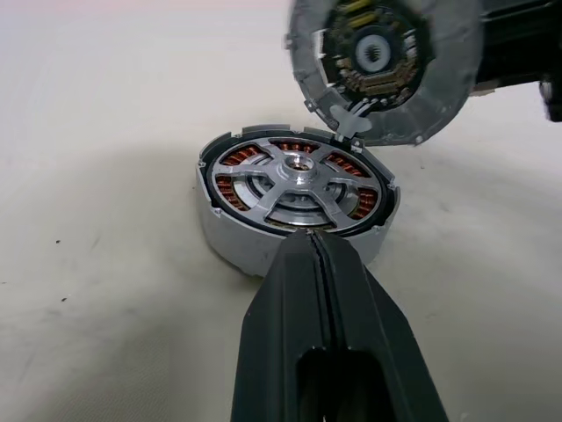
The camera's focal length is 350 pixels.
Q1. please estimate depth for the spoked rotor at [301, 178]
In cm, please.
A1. About 15.2 centimetres.

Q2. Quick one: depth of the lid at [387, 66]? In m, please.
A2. Roughly 0.136 metres.

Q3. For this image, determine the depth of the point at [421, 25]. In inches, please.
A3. I'd say 4.8 inches.

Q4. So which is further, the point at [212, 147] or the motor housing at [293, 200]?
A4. Probably the point at [212, 147].

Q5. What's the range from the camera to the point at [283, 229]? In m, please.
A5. 0.129 metres or so.

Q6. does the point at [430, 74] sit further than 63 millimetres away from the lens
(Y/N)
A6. Y

